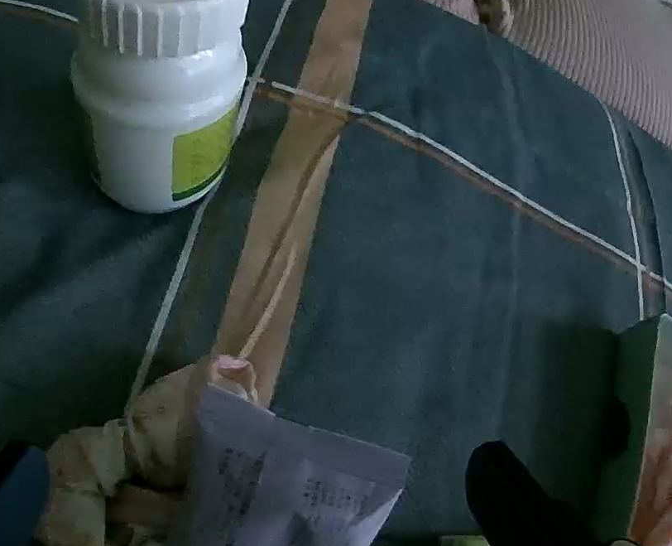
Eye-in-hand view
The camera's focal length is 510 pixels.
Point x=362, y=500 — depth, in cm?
It's about 12.9 cm away.
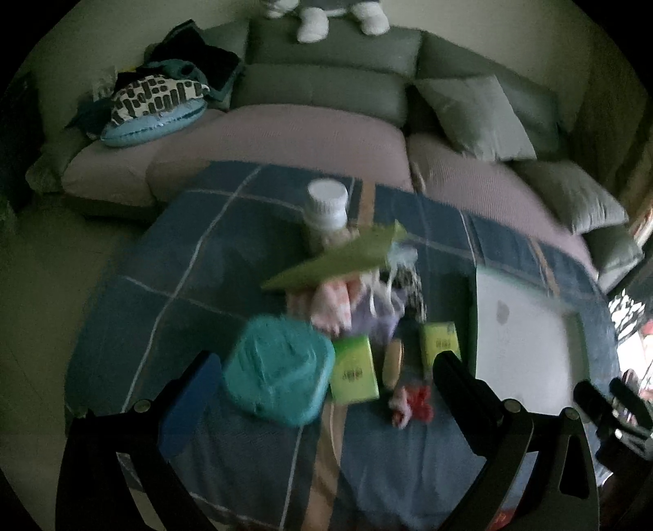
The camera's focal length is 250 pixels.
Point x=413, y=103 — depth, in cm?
It's about 77.9 cm away.
